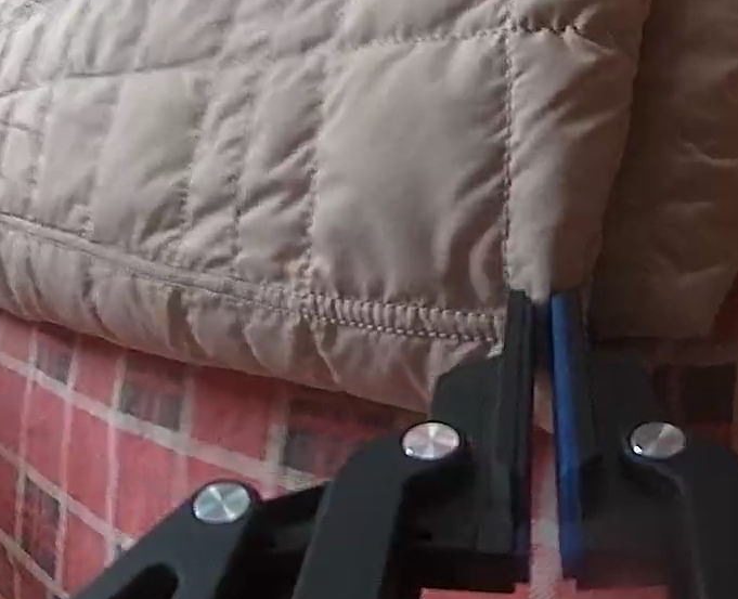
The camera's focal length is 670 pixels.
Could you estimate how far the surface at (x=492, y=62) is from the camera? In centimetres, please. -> ~13.4 centimeters.
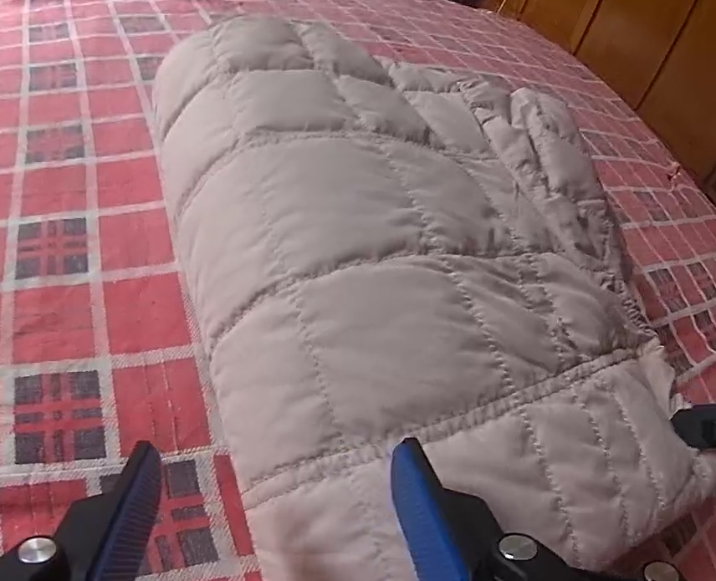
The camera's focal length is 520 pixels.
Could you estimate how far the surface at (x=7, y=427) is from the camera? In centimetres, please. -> ~17.6 centimeters.
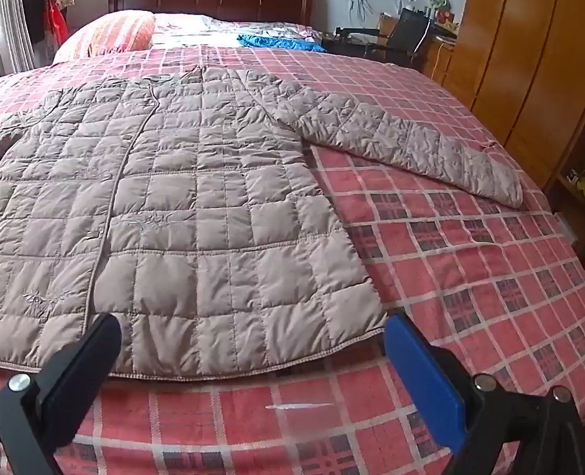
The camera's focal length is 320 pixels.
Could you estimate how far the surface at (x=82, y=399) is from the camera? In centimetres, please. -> ~6.7 centimeters.
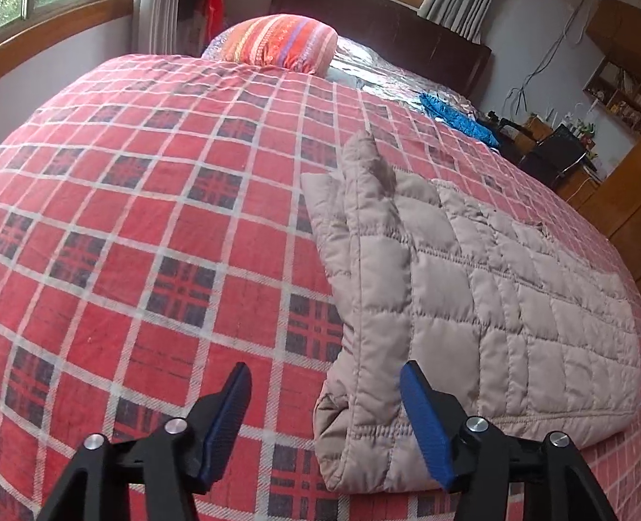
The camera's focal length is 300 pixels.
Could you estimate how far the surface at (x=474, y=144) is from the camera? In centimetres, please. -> ~51.3 centimeters.
